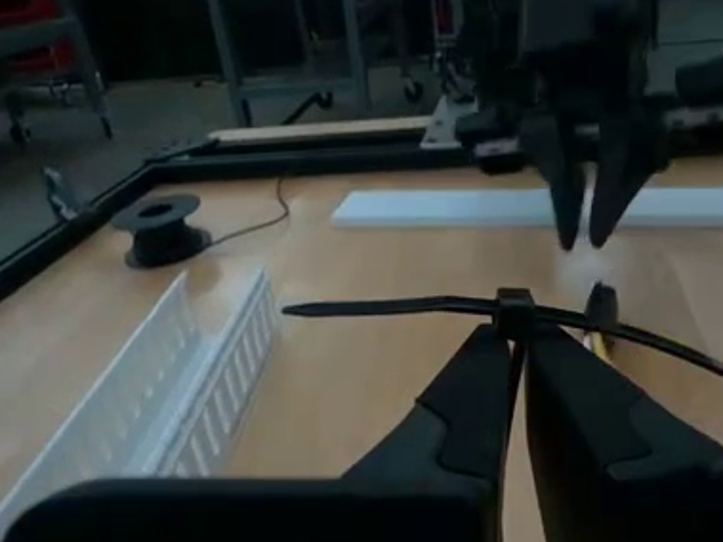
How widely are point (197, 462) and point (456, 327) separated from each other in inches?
6.33

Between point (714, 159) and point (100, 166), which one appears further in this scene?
point (100, 166)

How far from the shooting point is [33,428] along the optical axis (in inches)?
13.76

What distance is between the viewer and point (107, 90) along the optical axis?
4.687 metres

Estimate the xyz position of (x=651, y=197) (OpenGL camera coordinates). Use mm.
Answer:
(226, 57, -453)

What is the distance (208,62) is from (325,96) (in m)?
1.380

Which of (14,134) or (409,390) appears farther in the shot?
(14,134)

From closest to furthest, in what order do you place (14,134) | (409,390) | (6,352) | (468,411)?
(468,411) < (409,390) < (6,352) < (14,134)

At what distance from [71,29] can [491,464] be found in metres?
4.199

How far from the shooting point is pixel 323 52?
11.584 ft

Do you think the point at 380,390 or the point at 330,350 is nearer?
the point at 380,390

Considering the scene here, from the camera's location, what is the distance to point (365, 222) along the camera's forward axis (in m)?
0.499

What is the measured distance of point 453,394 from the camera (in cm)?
7.7

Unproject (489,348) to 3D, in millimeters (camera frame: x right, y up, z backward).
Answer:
(19, -12, -92)

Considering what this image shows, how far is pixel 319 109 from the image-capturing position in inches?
137.62

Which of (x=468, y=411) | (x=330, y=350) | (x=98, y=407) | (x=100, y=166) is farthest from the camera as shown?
(x=100, y=166)

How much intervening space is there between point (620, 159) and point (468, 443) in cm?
30.8

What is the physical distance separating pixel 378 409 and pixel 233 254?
224 millimetres

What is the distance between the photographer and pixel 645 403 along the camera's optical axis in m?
0.070

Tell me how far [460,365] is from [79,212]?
1.789ft

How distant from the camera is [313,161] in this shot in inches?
24.20

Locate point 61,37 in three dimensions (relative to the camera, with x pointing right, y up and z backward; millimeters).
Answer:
(-1671, 1323, -3691)

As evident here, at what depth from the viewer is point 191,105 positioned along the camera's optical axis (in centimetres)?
393.1
